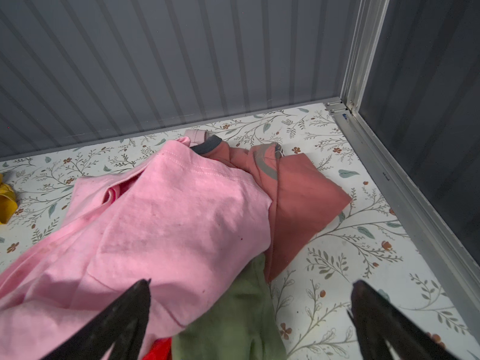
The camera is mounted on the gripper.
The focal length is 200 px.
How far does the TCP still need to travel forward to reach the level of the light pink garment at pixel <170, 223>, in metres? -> 0.089 m
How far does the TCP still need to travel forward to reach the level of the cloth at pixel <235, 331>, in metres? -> 0.032 m
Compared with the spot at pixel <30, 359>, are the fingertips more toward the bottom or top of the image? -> top
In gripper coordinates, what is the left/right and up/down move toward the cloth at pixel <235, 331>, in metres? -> left by 0.012 m, down by 0.094 m
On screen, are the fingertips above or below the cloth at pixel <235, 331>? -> above
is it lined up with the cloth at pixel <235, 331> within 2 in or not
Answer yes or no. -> no
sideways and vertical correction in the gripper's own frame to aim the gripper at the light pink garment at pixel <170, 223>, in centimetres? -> left by 7.3 cm, down by 3.4 cm
